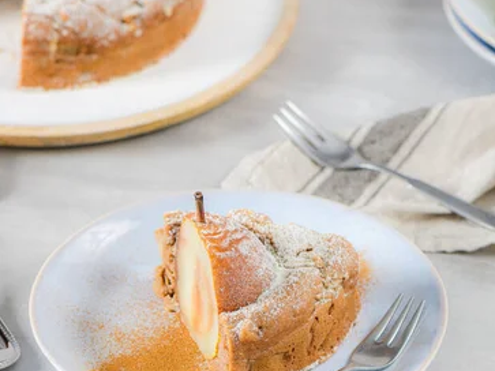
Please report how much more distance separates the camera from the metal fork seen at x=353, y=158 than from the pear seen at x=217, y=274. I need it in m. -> That's about 0.180 meters.
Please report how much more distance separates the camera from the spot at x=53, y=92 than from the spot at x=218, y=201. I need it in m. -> That's about 0.150 meters.
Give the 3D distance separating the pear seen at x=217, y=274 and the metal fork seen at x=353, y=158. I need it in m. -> Straight line: 0.204 meters.
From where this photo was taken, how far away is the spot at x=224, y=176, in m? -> Approximately 0.892 meters.
